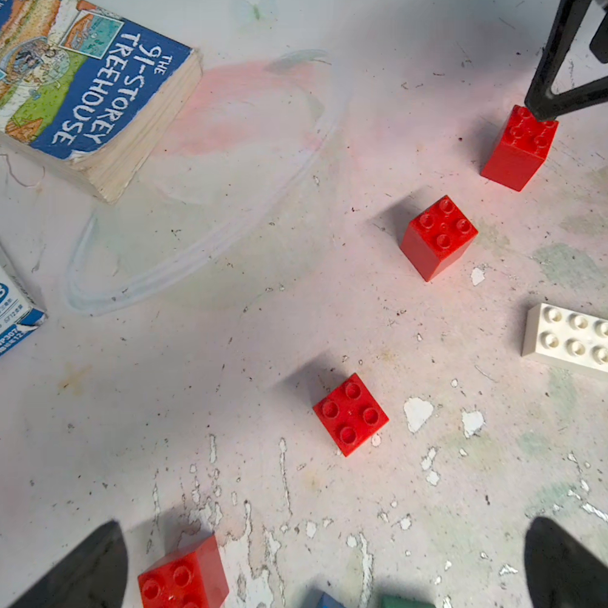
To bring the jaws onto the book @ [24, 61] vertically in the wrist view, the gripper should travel 0.095 m up.
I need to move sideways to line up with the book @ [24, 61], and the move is 0.227 m left.
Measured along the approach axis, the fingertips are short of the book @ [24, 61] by 0.288 m.
